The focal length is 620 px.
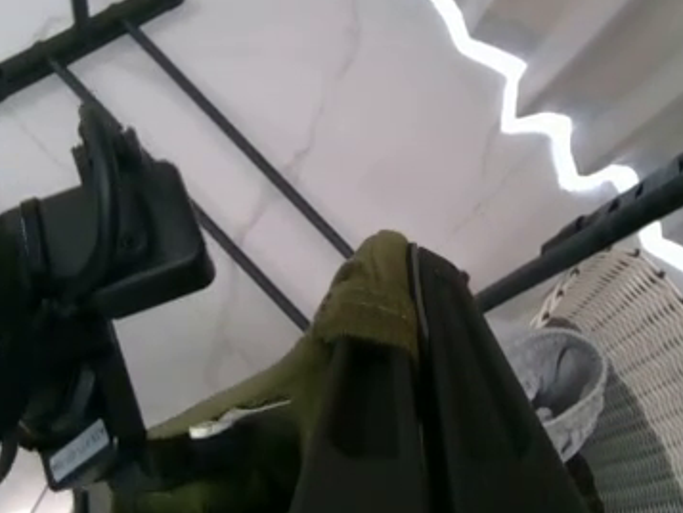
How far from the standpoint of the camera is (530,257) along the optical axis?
116.1cm

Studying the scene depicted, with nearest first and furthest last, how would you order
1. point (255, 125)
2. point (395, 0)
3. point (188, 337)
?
point (188, 337), point (255, 125), point (395, 0)

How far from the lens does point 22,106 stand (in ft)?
3.19

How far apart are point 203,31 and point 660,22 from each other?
0.78 metres

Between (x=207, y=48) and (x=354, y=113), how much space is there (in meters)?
0.29

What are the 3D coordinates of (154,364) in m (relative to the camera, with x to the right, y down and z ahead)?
(-0.271, 0.157, 0.891)

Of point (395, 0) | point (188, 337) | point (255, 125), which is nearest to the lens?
point (188, 337)

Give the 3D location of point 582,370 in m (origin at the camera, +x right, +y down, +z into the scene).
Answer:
(0.191, 0.090, 0.481)

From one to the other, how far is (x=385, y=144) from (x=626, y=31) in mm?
454

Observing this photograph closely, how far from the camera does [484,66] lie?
130.7cm

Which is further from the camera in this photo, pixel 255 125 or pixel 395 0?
pixel 395 0

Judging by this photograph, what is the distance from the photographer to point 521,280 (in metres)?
0.64

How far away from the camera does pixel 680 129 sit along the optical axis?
1.11 m

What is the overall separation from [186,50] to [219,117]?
148 mm

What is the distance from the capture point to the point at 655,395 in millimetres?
708

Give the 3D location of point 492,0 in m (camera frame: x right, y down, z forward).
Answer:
(0.295, -0.498, 1.219)

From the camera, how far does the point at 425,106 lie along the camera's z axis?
1.22 metres

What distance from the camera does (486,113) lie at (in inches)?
49.71

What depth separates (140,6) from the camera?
1072 mm

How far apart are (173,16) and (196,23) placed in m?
0.04

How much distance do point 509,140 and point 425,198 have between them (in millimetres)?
254

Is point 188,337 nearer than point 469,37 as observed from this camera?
Yes

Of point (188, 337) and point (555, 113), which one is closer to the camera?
point (188, 337)
